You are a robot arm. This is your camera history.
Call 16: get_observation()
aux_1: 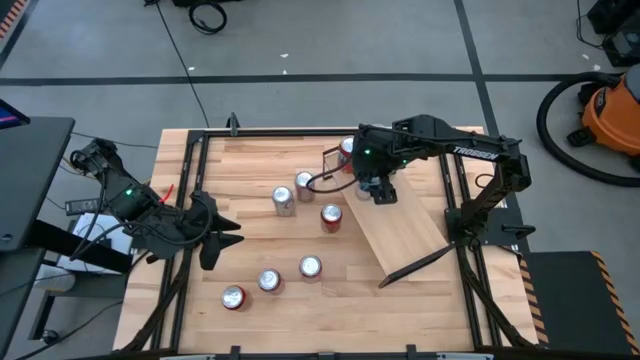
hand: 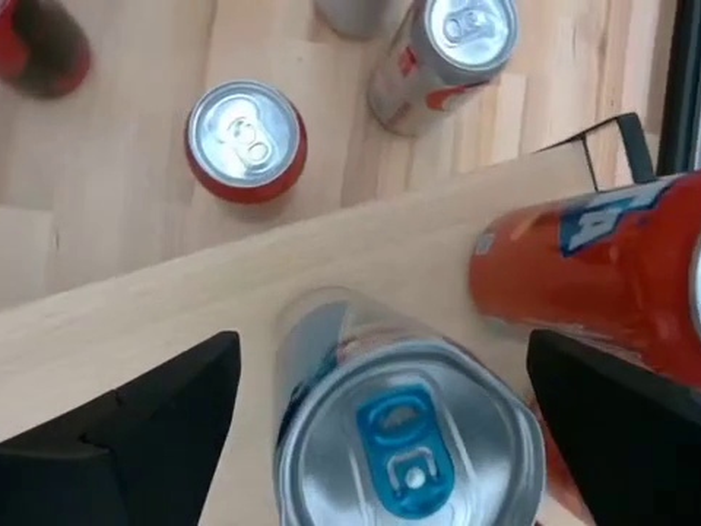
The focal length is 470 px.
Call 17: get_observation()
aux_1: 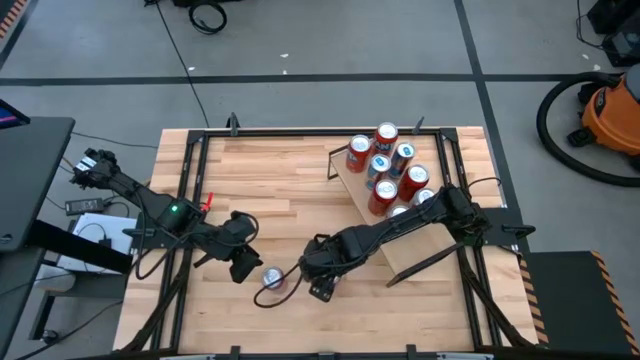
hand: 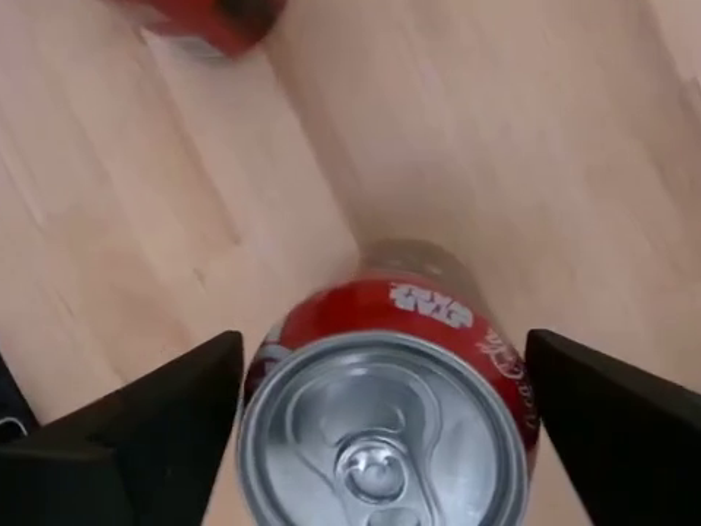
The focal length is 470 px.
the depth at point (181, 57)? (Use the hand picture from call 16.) 34.8 cm
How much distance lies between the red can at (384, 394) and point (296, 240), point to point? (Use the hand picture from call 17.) 13.3 cm
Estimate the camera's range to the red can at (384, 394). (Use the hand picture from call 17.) 8.3 cm
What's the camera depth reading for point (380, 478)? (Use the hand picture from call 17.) 8.3 cm
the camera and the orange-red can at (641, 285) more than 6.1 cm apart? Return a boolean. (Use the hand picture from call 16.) True
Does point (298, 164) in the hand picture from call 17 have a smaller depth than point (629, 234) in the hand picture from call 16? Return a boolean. False
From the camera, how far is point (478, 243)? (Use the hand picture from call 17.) 19.7 cm
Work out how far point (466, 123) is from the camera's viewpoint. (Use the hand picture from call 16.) 38.7 cm
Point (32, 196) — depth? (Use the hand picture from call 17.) 22.5 cm
